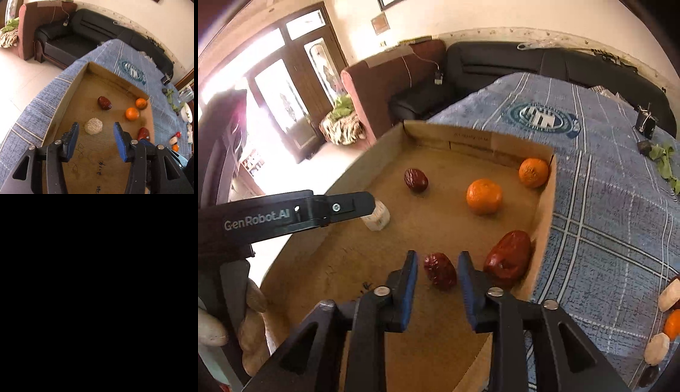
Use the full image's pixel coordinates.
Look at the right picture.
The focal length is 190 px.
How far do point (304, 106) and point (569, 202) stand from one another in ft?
10.91

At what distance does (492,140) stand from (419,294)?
0.554 feet

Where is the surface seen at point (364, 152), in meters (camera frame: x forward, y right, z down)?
(0.207, -0.088, -0.068)

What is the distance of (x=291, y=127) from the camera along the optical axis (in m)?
2.03

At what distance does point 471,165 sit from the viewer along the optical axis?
20.6 cm

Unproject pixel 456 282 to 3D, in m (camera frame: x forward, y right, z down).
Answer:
(0.133, 0.016, 0.057)

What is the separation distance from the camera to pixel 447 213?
0.17 metres

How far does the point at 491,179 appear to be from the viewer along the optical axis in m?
0.19

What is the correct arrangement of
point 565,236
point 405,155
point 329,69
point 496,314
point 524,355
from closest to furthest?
point 524,355
point 496,314
point 565,236
point 405,155
point 329,69

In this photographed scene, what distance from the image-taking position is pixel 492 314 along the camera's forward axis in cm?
6.8

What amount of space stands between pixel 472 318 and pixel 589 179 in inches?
8.12

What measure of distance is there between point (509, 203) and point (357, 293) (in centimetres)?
16.2

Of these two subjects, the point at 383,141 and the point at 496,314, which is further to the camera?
the point at 383,141

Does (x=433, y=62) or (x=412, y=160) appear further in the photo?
(x=433, y=62)

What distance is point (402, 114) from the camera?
122.7 cm

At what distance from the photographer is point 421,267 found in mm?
146

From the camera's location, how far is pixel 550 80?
0.38 metres

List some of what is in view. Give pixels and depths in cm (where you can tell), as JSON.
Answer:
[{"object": "shallow cardboard box", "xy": [544, 223], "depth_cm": 12.3}, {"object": "larger red date", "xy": [508, 259], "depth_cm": 11.6}, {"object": "orange", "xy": [674, 324]}, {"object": "wrinkled dark red date", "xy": [441, 269], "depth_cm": 12.8}]
